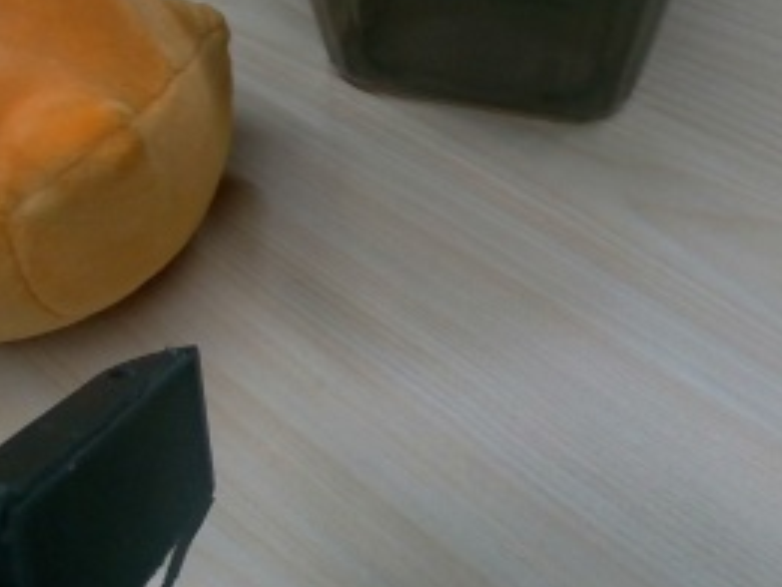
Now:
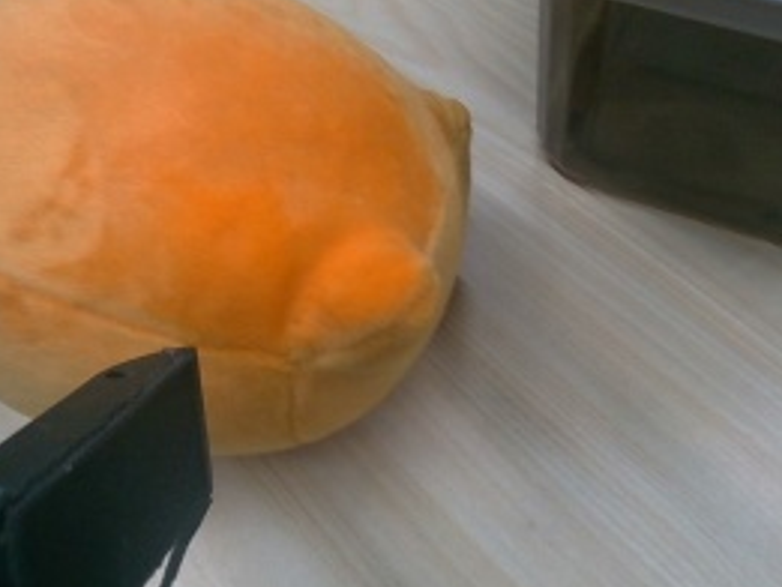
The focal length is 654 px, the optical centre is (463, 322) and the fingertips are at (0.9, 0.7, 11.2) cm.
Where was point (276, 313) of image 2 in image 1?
out of view
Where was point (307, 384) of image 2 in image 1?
[24, 236]
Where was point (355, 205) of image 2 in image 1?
[49, 65]
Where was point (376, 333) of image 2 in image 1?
[67, 168]
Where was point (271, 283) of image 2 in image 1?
out of view
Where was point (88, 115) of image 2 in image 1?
out of view
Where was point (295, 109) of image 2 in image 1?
out of view
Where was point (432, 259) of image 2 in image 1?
[153, 122]
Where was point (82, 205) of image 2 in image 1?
out of view
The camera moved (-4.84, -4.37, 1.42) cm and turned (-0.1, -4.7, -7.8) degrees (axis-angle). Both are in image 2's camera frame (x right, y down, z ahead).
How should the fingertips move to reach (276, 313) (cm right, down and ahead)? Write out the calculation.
In image 1: out of view, so can't triangulate
Estimated depth ~ 12.4 cm
Right of the camera = (x - centre x) * depth / focal length = (276 - 463) * 12.4 / 654 = -3.5 cm
Down from the camera = (y - centre y) * depth / focal length = (313 - 322) * 12.4 / 654 = -0.2 cm
Offset = (right, down, depth) - fingertips = (-3.5, -0.2, 12.4) - (0.9, 0.7, 11.2) = (-4.4, -0.9, 1.2) cm
Between the fingers? maybe
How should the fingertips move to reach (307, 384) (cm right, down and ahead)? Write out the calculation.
In image 1: (24, 236)
Lens distortion: small
Corrected for the turn = (24, 236) rotated by (0.1, 4.7, 7.8) degrees = (112, 187)
Parallax in y = 187 - 384 = -197 px
Pixels from centre = 187 - 322 = -135 px
Depth = (focal length * move down - pixels from centre * move ahead) / parallax = (654 * (-4.37) - (-135) * 1.42) / (-197) = (-2857.98 - (-191.7)) / (-197) = -2666.28 / (-197) = 13.5 cm
Right of the camera = (x - centre x) * depth / focal length = (307 - 463) * 13.5 / 654 = -3.2 cm
Down from the camera = (y - centre y) * depth / focal length = (384 - 322) * 13.5 / 654 = 1.3 cm
Offset = (right, down, depth) - fingertips = (-3.2, 1.3, 13.5) - (0.9, 0.7, 11.2) = (-4.1, 0.6, 2.3) cm
Between the fingers? no
